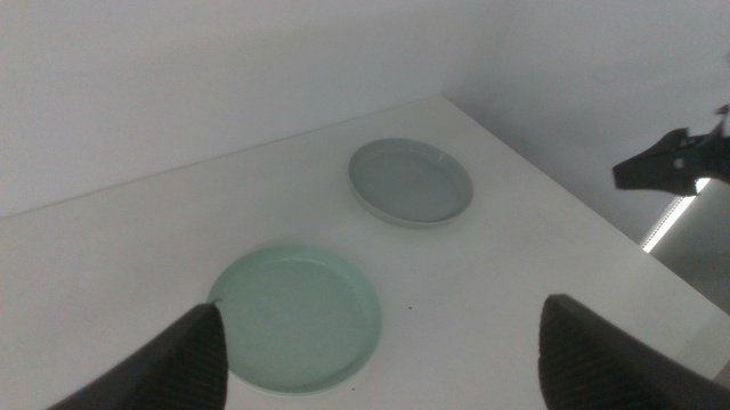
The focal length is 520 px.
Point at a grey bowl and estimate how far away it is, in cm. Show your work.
Location: (412, 182)
Opposite edges: (349, 168), (471, 198)
Size in the image = sqrt((471 - 349)^2 + (198 - 168)^2) = 126 px
Real size ≈ 17.7 cm
Depth = focal length * real size / size in the image = 520 * 17.7 / 126 = 73.0 cm
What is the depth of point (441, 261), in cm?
65.1
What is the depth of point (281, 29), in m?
0.66
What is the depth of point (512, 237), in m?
0.70
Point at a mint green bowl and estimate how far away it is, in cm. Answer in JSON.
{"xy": [294, 297], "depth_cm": 57.8}
